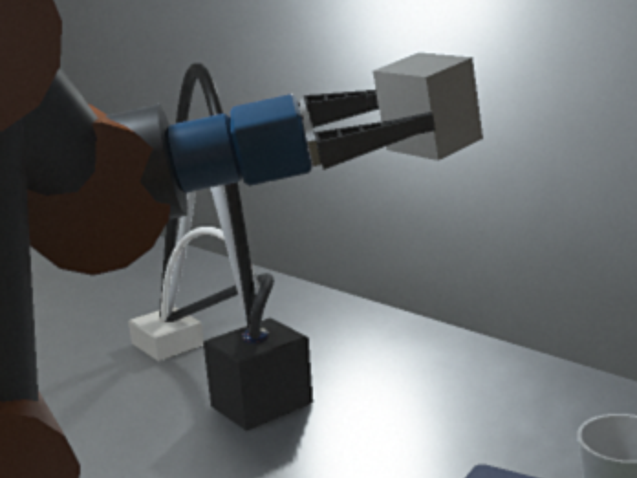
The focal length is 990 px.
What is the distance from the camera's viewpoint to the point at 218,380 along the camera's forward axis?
101.5cm

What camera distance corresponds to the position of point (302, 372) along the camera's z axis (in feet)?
3.35

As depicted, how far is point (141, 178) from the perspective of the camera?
0.67m

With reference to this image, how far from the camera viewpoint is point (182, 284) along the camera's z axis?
1385mm

